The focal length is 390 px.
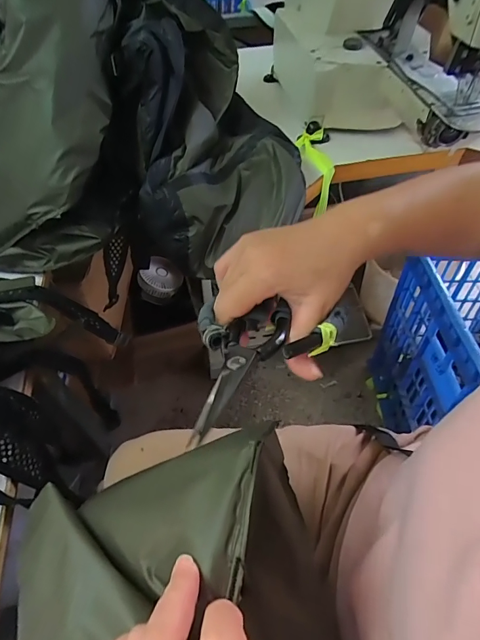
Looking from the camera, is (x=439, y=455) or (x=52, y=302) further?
(x=52, y=302)

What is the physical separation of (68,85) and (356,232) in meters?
0.406

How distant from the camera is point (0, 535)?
37.6cm

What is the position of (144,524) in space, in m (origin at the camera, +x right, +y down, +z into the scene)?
(-0.060, 0.127, 0.244)

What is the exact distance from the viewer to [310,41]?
656 mm

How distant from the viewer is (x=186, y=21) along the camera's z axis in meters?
0.555

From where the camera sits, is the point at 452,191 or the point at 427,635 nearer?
the point at 427,635

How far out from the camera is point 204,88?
0.585 m

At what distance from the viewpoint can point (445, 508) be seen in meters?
0.256

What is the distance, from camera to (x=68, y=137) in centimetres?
47.8

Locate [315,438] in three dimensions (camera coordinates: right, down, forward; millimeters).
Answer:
(94, 150, 514)

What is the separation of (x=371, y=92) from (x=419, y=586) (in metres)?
0.678

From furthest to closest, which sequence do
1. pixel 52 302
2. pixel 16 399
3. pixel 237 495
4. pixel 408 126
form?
pixel 408 126, pixel 52 302, pixel 16 399, pixel 237 495

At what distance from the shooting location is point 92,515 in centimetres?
27.0

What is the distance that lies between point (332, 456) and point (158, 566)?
300mm

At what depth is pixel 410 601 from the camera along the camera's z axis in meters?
0.271

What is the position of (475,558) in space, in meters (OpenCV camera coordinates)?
(0.127, 0.130, 0.230)

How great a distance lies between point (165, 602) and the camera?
18.3 cm

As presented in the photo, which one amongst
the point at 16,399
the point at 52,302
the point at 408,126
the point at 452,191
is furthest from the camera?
the point at 408,126

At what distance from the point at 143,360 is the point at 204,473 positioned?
0.900 m

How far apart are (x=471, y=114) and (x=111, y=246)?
53.8 cm

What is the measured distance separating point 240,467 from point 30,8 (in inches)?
22.76

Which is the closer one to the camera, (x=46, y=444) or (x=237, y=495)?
(x=237, y=495)
